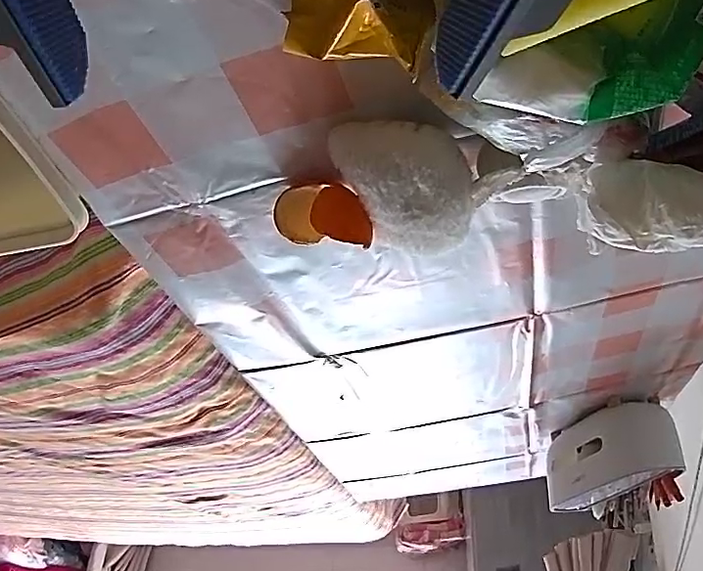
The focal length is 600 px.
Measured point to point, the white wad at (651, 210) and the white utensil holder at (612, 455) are 58.4 cm apart.
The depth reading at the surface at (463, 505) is 242.0 cm.
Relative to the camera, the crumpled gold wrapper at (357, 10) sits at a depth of 22.5 cm.
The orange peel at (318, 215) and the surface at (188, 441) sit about 52.8 cm from each other.
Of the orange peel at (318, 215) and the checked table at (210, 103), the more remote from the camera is the orange peel.
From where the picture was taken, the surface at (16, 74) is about 27.2 cm away.
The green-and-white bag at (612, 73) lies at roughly 21.8 cm from the camera.
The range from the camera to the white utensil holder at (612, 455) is 74.2 cm.
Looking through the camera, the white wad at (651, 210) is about 26.6 cm away.
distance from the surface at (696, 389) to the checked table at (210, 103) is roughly 124.7 cm
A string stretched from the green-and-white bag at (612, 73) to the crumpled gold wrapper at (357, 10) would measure 10.7 cm.
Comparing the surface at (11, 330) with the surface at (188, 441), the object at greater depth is the surface at (188, 441).
